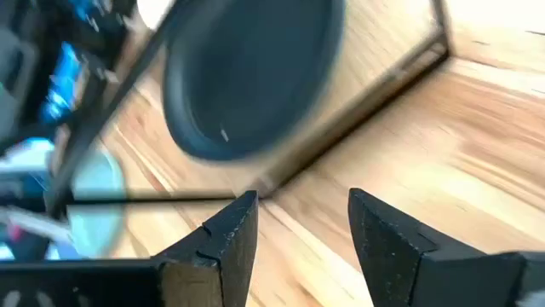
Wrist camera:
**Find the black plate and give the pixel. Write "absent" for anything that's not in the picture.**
(247, 85)

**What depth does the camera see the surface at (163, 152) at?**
Approx. 41.0 centimetres

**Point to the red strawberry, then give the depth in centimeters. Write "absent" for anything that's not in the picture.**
absent

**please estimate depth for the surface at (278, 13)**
Approx. 22.3 centimetres

